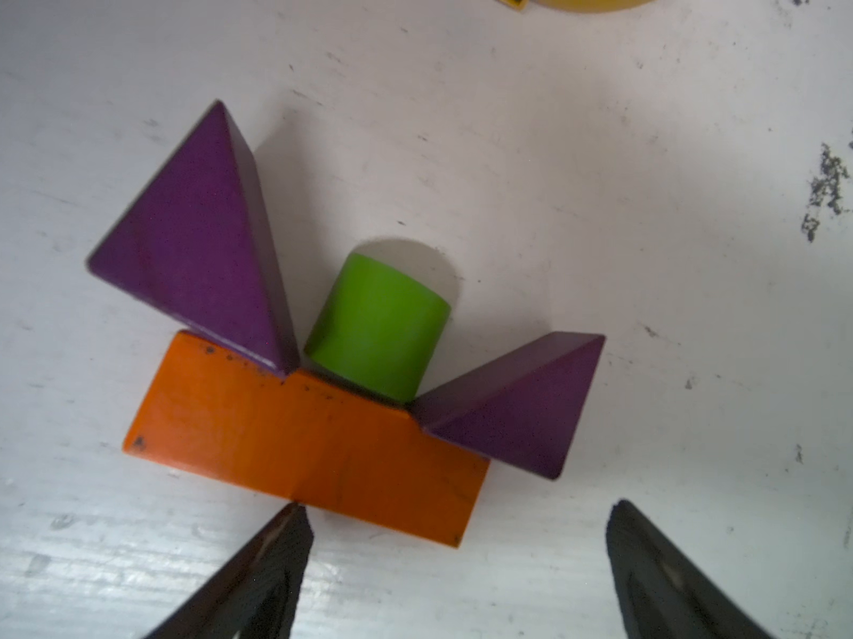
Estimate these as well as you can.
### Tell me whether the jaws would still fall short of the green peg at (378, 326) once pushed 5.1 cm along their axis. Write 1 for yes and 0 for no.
0

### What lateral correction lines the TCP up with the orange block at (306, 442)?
About 4.0 cm to the left, I think.

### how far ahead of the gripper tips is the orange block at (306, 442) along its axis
The orange block at (306, 442) is 0.6 cm ahead.

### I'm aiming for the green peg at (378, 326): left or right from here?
left

